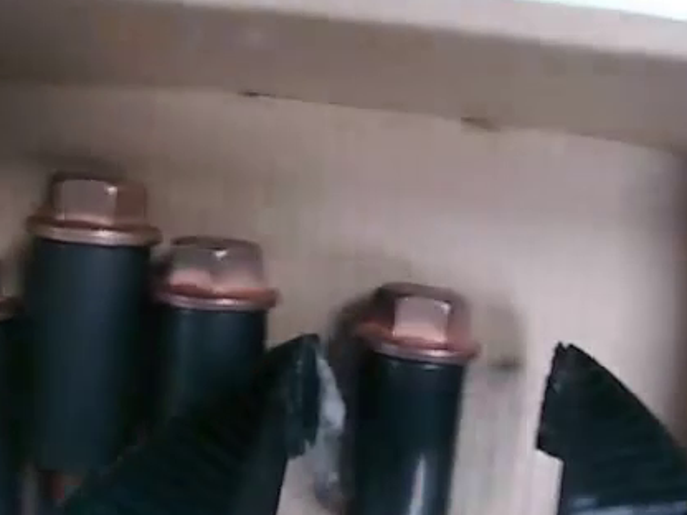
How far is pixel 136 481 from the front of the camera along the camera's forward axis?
0.309 ft

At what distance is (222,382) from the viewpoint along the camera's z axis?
11.4 cm

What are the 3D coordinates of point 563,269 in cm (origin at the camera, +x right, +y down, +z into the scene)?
(3.9, 0.2, 12.9)

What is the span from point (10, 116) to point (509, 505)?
0.352 ft

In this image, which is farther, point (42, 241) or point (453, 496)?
point (453, 496)

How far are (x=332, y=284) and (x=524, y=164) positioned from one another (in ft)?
0.128

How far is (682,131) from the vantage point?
0.115 metres

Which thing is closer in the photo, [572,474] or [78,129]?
[572,474]

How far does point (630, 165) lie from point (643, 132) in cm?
1.0

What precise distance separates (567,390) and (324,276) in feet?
0.143

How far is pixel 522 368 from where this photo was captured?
0.130 metres

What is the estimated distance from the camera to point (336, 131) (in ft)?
0.412

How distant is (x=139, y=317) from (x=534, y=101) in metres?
0.068

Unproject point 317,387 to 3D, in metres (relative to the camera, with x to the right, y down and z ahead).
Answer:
(-0.004, 0.021, 0.121)

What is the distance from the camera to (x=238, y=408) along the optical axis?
0.354ft

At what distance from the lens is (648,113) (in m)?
0.107

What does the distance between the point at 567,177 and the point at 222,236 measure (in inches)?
2.37

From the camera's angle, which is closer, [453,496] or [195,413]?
[195,413]

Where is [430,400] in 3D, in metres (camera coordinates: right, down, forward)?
(0.013, 0.022, 0.113)

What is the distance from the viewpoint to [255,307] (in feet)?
0.379

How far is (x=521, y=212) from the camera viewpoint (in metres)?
0.128
